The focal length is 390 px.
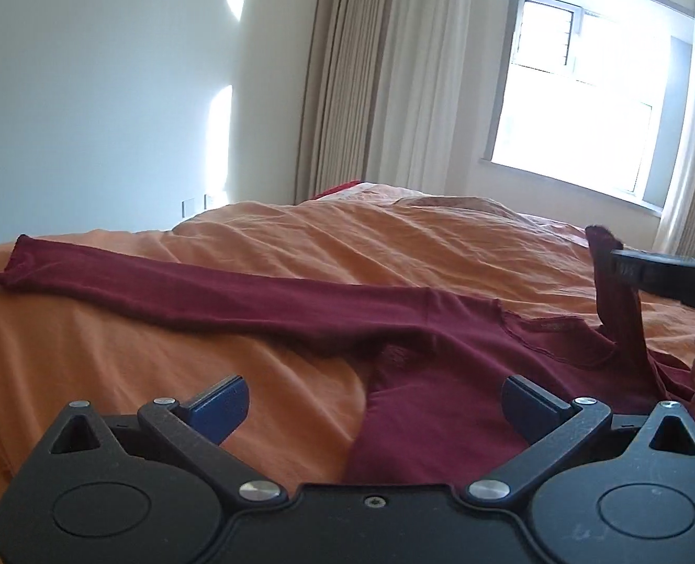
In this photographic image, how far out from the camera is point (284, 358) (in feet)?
1.045

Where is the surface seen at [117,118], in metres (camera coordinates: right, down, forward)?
(-0.939, -0.653, 1.288)

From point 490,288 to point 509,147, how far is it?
2629mm

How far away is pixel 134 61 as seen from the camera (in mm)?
1247

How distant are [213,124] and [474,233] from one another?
1692 mm

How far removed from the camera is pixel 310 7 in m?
2.266

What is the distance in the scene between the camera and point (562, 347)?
1.428ft

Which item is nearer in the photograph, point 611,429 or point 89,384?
point 611,429

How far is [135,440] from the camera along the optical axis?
0.278ft

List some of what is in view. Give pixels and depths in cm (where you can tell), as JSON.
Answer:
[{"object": "round neckline", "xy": [554, 337], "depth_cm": 45.6}, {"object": "maroon sweater", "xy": [439, 394], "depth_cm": 33.4}, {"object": "orange bedspread", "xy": [277, 248], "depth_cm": 51.7}, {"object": "bright window", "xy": [580, 96]}]

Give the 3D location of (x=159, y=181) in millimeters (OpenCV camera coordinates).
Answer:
(-878, -464, 1639)

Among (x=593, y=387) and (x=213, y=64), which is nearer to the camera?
(x=593, y=387)

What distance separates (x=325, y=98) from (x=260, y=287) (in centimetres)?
256.2

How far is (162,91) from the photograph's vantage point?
146.2 cm

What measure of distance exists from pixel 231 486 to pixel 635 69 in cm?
373.5

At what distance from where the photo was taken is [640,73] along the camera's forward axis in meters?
2.247

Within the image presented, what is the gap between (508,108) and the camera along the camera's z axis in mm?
2674

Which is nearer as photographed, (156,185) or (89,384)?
(89,384)
